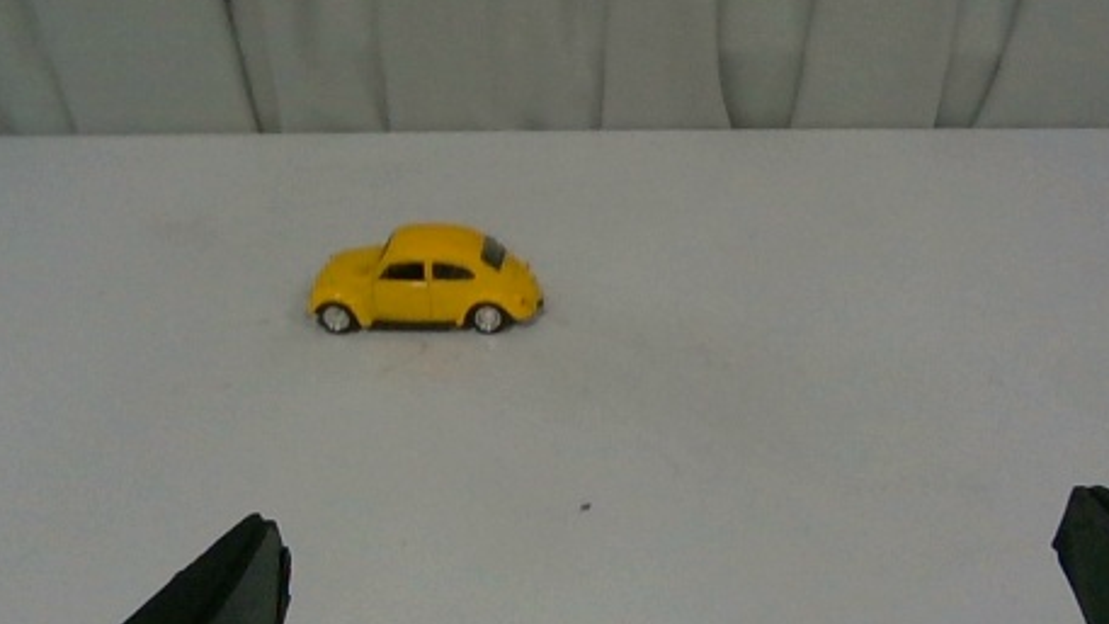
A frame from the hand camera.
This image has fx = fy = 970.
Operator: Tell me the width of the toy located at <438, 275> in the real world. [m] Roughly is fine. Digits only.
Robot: 0.05
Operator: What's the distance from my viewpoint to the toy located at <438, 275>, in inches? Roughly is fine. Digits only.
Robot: 18
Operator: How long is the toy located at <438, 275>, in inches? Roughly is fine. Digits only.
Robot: 4
